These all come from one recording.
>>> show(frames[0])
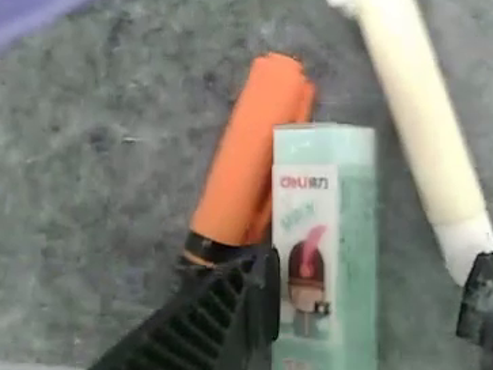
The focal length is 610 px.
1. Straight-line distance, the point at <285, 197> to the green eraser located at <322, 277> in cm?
2 cm
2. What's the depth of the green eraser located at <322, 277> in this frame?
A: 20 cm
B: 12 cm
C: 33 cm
B
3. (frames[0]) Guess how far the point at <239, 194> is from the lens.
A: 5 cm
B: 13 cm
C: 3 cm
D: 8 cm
B
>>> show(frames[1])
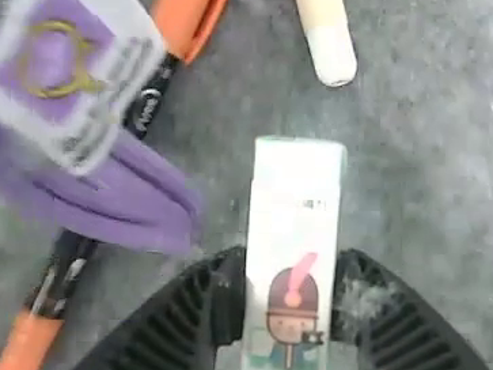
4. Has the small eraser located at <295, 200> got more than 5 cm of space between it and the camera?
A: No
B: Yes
B
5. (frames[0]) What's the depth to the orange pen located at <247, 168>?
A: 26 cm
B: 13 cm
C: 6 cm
B
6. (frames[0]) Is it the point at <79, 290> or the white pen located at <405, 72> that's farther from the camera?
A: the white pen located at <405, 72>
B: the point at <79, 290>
B
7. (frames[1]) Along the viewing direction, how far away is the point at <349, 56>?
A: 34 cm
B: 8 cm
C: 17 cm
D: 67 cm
C
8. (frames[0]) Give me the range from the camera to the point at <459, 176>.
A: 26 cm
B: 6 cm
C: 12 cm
C
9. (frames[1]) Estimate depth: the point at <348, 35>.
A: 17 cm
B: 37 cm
A
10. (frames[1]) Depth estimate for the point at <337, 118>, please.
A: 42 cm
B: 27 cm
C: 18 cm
C
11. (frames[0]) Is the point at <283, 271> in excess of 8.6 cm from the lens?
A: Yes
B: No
A
